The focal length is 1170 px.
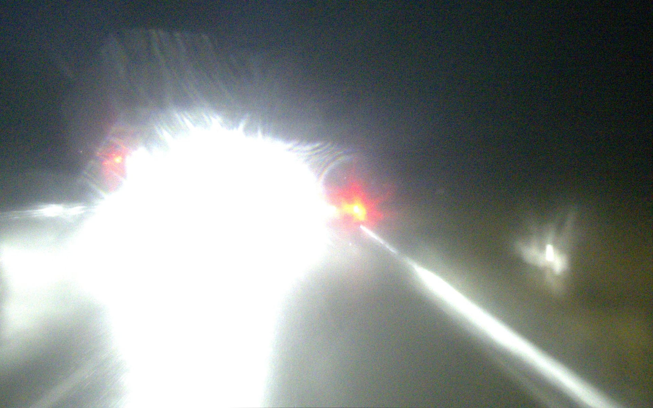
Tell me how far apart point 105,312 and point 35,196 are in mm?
31164

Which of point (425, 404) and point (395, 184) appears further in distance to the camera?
point (395, 184)

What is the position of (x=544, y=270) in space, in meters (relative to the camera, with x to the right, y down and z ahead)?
(2.35, 0.71, 12.58)

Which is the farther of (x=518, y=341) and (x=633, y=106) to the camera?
(x=633, y=106)

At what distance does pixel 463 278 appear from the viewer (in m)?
17.8

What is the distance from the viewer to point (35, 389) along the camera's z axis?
838 centimetres

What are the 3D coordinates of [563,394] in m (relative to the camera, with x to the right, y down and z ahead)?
(1.72, 1.37, 8.45)

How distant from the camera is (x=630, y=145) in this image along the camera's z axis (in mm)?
23569

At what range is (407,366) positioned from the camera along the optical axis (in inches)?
384

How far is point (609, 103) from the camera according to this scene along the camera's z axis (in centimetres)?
2783

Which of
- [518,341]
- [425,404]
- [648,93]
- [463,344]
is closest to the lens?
[425,404]

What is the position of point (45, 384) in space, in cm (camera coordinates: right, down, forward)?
(-209, 133, 866)

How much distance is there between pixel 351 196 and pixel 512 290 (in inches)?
538

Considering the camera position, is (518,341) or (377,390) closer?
(377,390)

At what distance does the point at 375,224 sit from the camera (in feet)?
89.8

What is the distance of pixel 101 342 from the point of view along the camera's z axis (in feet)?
34.3

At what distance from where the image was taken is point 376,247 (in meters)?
27.4

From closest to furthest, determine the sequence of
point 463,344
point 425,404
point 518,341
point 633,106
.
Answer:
point 425,404
point 463,344
point 518,341
point 633,106

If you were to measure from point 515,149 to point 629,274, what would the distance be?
2199 cm

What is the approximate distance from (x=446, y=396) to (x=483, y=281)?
24.0 ft

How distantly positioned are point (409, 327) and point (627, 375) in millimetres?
4378

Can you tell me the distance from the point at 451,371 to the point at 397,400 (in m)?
1.58

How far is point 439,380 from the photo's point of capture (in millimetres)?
9123
